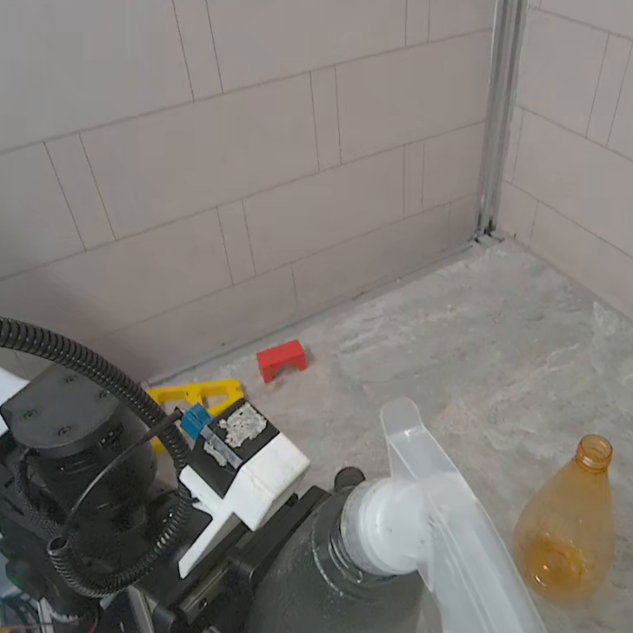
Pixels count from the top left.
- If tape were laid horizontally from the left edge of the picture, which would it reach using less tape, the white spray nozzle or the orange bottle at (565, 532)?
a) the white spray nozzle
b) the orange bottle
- a
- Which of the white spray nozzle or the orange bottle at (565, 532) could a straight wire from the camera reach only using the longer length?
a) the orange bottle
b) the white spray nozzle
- a
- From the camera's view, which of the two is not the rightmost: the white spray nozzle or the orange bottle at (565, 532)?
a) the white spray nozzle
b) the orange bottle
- a
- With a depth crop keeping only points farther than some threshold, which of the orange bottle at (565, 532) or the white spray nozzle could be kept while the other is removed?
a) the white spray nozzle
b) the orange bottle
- b
